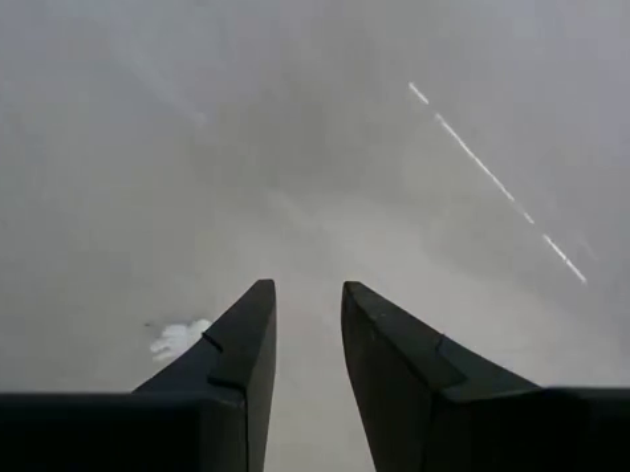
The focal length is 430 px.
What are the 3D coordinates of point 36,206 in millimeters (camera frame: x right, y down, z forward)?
(-142, -15, 206)

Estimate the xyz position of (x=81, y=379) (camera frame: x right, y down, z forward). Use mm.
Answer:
(-135, 84, 237)

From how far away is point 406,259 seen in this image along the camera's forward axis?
22.5 cm

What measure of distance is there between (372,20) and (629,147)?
0.135 m

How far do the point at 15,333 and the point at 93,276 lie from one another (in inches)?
2.41

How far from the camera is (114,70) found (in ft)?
0.623

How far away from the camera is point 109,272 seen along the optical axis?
219mm

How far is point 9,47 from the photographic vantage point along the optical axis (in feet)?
0.603

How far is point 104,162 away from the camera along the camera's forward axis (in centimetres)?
20.2

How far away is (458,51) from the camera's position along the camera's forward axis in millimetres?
196

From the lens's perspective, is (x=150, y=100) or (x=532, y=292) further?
(x=532, y=292)

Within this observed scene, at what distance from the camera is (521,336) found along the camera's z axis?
9.51 inches

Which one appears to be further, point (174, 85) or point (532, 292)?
point (532, 292)

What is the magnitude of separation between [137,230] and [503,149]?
183mm

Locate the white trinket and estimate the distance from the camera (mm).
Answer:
(178, 337), 229 mm

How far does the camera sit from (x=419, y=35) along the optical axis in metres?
0.193

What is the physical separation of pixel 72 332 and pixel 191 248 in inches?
3.40
